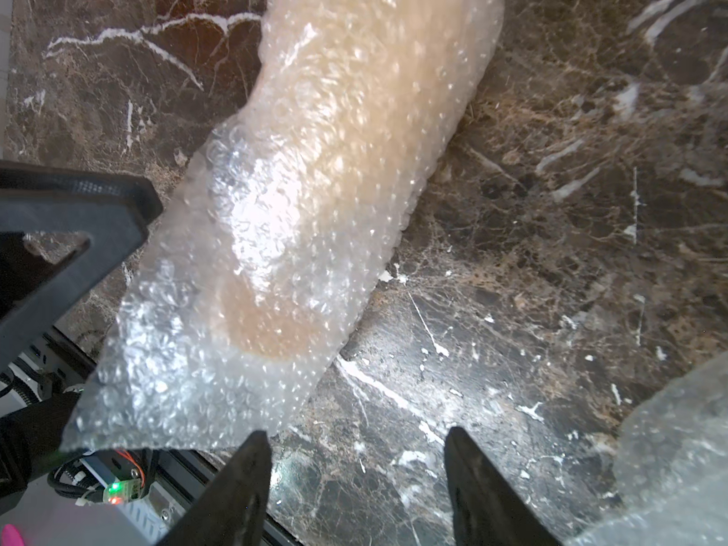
Input: Tell me if pixel (404, 489) is beyond 10 centimetres from the camera.
1. No
2. Yes
Output: 2
Input: Tell me if pixel (561, 120) is beyond 30 centimetres from the camera.
1. No
2. Yes
Output: 1
Input: Tell me if pixel (422, 405) is beyond 42 centimetres from the camera.
1. No
2. Yes
Output: 1
Input: Tell me if pixel (399, 458) is beyond 50 centimetres from the camera.
1. No
2. Yes
Output: 1
Input: Tell me if pixel (56, 365) is beyond 22 centimetres from the camera.
1. Yes
2. No
Output: 1
Input: Tell me if pixel (706, 418) is beyond 40 centimetres from the camera.
1. Yes
2. No
Output: 2
Input: Depth of pixel (50, 63) from the viewer?
1. 16.6 centimetres
2. 58.1 centimetres
3. 31.1 centimetres
Output: 3
